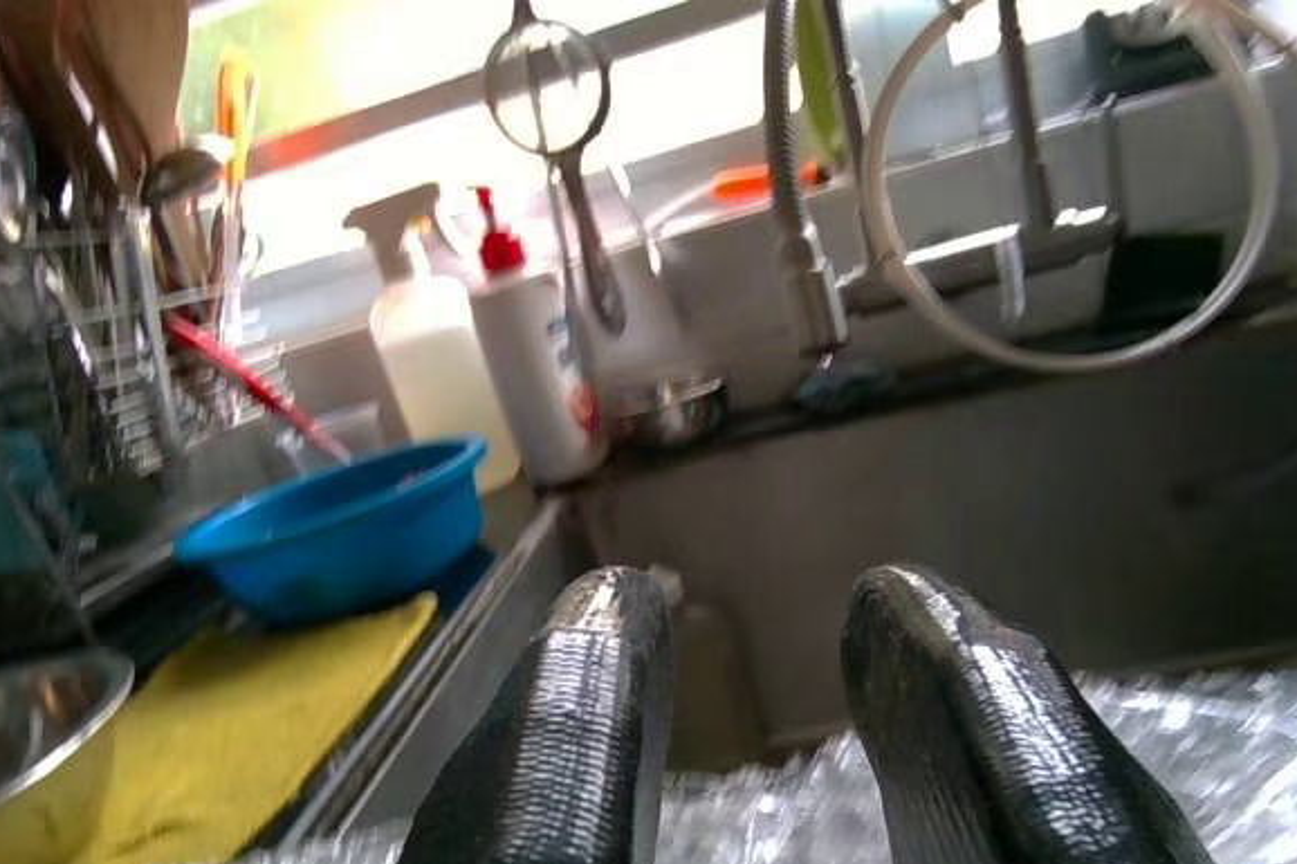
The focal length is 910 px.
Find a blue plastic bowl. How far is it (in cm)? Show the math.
Position in the image: (389, 548)
Edges: (218, 580), (477, 499)
Span in the image = √((477 − 218)² + (580 − 499)²) = 271 px
Physical span ≈ 13.4 cm
Distance = focal length × physical span ÷ span in the image = 910 × 13.4 ÷ 271 = 45.0 cm
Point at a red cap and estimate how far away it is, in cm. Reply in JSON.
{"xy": [503, 252], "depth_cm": 57.3}
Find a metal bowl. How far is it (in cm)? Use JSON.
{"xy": [46, 712], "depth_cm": 35.1}
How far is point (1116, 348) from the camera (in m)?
0.549
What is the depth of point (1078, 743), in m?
0.063
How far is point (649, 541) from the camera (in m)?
0.623
